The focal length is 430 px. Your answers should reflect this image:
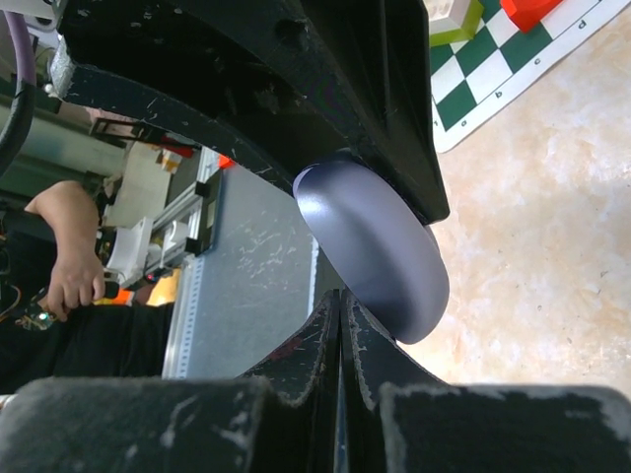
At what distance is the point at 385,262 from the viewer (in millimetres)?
114

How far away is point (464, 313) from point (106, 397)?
0.322 meters

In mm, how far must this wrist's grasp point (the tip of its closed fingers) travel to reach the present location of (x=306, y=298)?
354

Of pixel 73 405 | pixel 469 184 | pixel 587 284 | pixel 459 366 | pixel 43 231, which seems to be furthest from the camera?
pixel 43 231

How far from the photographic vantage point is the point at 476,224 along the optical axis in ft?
1.100

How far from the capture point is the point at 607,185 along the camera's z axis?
25.8 cm

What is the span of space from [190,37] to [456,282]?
0.886 feet

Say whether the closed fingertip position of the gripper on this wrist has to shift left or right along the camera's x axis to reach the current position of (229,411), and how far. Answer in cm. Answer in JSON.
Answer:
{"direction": "left", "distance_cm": 1.6}

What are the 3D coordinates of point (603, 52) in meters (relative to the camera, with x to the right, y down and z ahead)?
(0.204, -0.130, 0.282)

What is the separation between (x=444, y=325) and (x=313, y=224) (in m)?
0.251

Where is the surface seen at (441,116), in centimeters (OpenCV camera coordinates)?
(12.0, -11.4, 39.7)

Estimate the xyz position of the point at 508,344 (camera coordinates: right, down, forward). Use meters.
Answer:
(0.136, 0.076, 0.288)

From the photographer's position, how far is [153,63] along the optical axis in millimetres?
136

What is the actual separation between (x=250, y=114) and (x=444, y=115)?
289mm

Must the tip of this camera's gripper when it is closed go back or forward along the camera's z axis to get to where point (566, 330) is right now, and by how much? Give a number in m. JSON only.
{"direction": "forward", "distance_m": 0.109}

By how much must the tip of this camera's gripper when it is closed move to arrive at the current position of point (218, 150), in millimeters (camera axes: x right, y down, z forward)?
(-44, -52, 7)

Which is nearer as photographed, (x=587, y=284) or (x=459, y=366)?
(x=587, y=284)

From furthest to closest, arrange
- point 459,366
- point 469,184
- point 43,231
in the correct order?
point 43,231, point 469,184, point 459,366

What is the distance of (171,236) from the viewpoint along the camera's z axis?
0.921 m

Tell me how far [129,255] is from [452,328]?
0.885m

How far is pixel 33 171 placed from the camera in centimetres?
441.9

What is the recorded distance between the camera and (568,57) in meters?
0.304

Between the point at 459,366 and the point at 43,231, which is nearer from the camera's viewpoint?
the point at 459,366

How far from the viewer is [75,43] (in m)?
0.123

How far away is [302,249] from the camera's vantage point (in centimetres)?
53.1

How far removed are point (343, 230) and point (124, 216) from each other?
4.812 m

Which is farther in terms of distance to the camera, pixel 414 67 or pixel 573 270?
pixel 573 270
